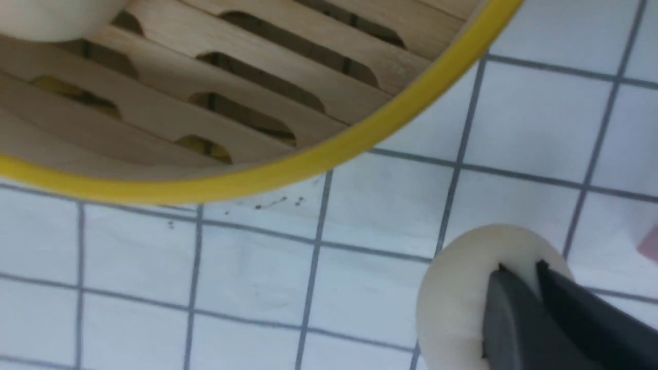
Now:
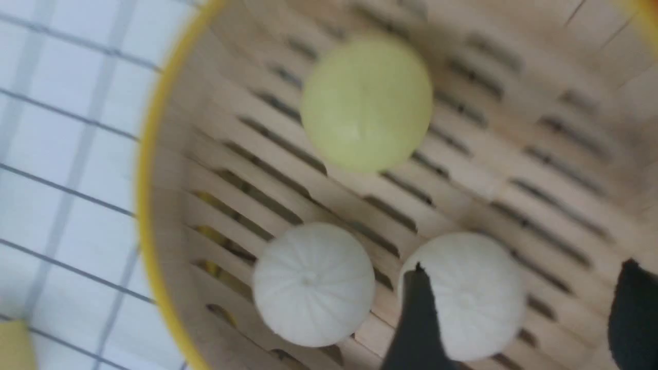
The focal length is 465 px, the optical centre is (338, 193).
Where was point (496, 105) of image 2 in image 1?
out of view
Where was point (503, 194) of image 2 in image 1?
out of view
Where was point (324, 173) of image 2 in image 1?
out of view
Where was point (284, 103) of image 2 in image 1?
out of view
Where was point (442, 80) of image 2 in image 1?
out of view
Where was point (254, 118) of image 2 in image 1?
out of view
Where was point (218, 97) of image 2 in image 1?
out of view
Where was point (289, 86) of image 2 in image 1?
out of view
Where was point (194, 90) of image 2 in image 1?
out of view
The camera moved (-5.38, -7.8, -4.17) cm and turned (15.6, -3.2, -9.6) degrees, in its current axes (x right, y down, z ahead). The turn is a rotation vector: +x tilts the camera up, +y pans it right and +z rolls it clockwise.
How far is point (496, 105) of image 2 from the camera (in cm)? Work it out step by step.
Match in image 1: out of view, so can't triangulate
Depth ≈ 19.5 cm
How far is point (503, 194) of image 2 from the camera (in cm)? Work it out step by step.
Match in image 1: out of view, so can't triangulate
Depth ≈ 19.6 cm
